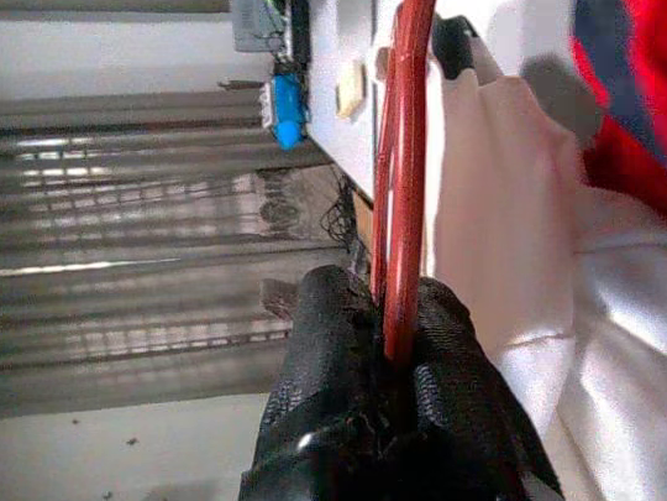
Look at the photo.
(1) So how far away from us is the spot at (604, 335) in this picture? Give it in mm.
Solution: ~178 mm.
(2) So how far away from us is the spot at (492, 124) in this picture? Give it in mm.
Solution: ~191 mm.
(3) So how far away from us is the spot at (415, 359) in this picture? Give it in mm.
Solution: ~67 mm.
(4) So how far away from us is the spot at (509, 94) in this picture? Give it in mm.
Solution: ~195 mm.
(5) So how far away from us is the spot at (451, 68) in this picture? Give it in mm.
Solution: ~203 mm.
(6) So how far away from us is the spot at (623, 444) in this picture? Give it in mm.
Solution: ~164 mm.
